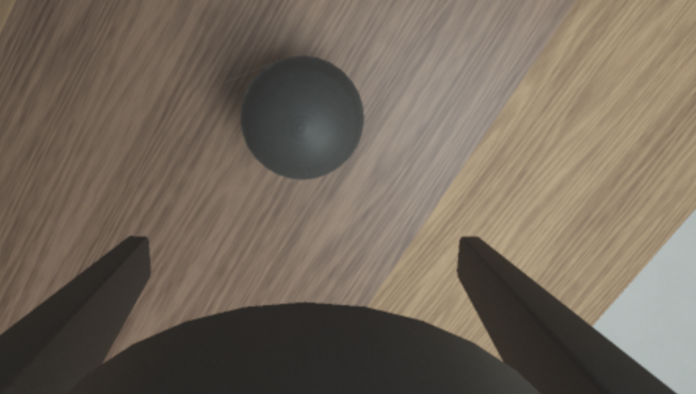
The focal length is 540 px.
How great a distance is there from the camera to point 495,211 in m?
0.293

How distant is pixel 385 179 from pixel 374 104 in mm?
40

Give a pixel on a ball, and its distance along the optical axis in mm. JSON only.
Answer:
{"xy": [301, 117], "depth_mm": 215}

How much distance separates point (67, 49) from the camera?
9.89 inches

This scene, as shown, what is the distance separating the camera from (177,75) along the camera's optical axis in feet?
0.849

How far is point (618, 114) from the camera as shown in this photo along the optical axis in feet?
0.928

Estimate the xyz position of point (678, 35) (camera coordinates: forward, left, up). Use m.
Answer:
(0.274, -0.163, 0.080)

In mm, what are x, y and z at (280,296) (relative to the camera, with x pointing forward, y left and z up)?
(297, 38, -54)

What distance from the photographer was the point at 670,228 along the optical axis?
304 millimetres

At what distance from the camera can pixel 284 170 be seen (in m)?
0.230

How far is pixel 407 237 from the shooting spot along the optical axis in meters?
0.293

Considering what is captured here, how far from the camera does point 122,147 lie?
0.267 m
